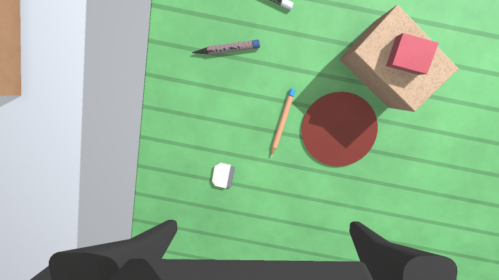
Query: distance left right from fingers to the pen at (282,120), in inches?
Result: right: 0.4
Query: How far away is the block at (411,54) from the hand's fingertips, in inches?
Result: 9.6
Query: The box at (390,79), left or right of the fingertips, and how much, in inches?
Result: right: 4.9
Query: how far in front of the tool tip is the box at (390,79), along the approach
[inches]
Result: 7.8
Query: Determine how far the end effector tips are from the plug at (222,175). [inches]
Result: 11.1
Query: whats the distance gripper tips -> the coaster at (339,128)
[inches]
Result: 11.2
